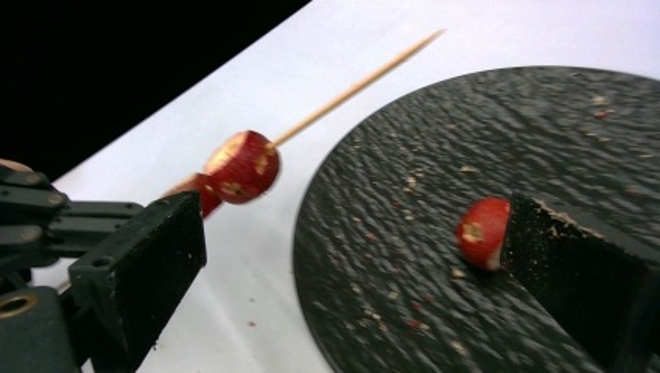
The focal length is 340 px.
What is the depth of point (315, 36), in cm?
41.7
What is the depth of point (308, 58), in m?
0.384
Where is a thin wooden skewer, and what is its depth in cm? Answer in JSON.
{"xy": [425, 42], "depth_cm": 29.9}
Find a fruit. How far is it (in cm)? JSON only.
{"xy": [484, 219], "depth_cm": 13.6}
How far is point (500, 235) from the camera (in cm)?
13.1
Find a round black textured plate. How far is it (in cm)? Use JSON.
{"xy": [544, 128], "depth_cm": 18.4}
